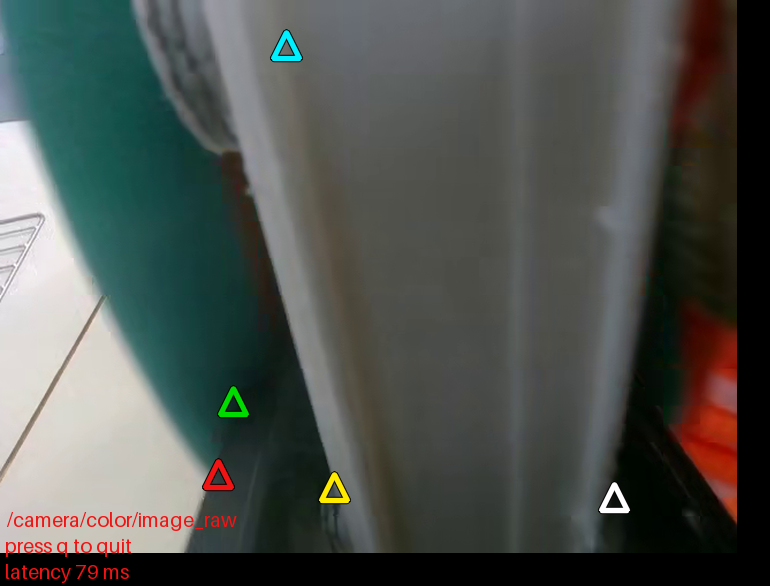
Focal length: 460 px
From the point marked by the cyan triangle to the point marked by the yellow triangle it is 5.3 cm.
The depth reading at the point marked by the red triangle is 5.5 cm.
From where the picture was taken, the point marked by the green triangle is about 6.6 cm away.
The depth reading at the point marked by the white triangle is 6.0 cm.
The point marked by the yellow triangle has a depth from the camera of 5.8 cm.
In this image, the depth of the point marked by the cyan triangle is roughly 4.9 cm.
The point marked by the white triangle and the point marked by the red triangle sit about 5.2 cm from each other.
